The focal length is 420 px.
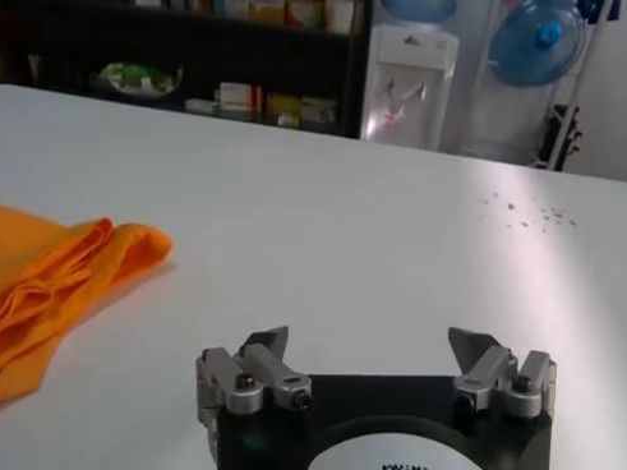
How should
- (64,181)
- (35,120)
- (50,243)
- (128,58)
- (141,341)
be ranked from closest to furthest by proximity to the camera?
(141,341), (50,243), (64,181), (35,120), (128,58)

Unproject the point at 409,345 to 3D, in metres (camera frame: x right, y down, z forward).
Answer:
(0.067, 0.077, 0.286)

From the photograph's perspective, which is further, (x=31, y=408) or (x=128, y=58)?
(x=128, y=58)

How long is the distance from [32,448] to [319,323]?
0.563ft

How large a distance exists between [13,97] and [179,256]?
0.565 meters

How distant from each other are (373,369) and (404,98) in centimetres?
139.5

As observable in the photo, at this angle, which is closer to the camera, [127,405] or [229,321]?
[127,405]

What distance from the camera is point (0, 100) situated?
701mm

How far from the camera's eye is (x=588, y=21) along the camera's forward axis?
126.0 cm

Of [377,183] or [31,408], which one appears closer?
[31,408]

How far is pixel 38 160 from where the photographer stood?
20.40 inches

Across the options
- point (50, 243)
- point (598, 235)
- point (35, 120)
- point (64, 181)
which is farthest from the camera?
point (35, 120)

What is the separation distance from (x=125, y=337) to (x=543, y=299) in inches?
12.59

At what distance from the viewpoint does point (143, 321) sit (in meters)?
0.298

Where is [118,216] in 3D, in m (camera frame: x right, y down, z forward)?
(-0.185, -0.018, 0.415)

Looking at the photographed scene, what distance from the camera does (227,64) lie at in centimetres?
194.6

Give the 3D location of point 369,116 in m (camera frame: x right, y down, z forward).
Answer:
(0.213, -0.441, 1.555)

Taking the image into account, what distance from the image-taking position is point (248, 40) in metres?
1.865

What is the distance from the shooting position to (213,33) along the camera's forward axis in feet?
6.218

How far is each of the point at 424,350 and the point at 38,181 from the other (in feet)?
1.426

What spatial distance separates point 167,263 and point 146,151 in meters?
0.259

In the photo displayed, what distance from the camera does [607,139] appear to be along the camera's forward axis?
67.13 inches

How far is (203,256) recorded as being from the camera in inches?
14.48
